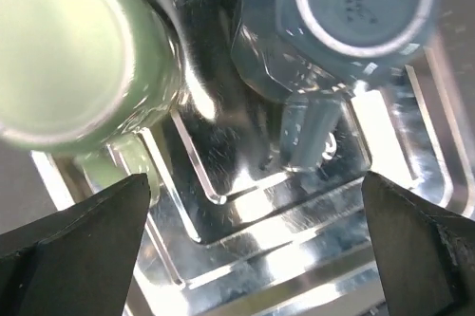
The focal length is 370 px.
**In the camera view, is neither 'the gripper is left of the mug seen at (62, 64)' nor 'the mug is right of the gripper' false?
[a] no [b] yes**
a

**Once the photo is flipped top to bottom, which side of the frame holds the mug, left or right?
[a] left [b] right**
a

